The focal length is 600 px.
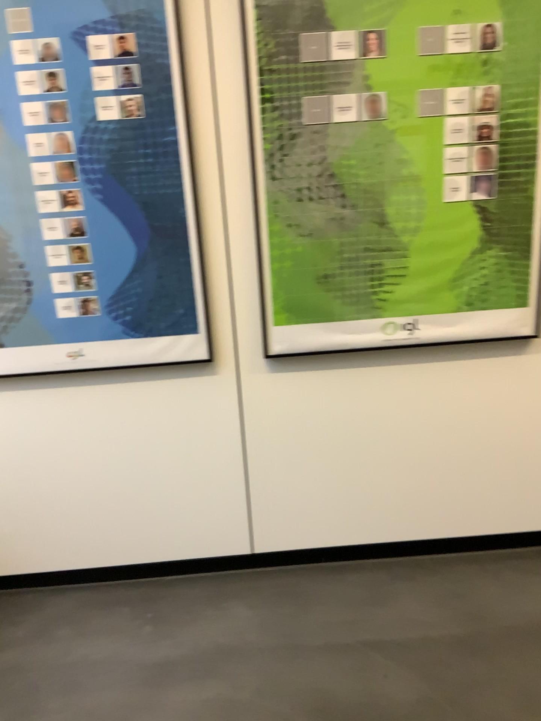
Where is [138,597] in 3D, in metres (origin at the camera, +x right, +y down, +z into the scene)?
(-0.47, 0.87, 2.15)

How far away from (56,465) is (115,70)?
1299 mm

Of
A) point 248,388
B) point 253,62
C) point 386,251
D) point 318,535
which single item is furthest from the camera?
point 318,535

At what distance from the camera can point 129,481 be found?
7.02ft

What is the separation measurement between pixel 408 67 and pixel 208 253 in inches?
31.7

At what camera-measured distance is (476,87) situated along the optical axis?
1.77 meters

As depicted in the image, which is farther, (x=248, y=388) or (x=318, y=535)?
(x=318, y=535)

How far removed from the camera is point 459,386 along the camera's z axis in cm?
208

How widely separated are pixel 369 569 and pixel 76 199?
1636 millimetres

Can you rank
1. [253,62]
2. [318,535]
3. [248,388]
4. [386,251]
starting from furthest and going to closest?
[318,535]
[248,388]
[386,251]
[253,62]

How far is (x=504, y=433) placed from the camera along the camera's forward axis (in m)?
2.14

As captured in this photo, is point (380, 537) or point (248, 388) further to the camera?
point (380, 537)

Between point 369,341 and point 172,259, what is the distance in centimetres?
69

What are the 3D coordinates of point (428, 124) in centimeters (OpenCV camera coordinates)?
(48, -68, 180)

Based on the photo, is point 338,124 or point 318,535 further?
point 318,535

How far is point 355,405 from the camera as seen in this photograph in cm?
209

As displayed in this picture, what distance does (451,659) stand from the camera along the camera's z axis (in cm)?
181

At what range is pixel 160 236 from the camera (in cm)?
187

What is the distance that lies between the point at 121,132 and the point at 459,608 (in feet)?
6.10

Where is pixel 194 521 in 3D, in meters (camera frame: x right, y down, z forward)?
(-0.27, 0.62, 2.20)

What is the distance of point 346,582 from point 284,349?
2.91 feet

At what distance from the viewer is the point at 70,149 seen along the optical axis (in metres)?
1.79

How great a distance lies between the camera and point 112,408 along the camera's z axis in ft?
6.75
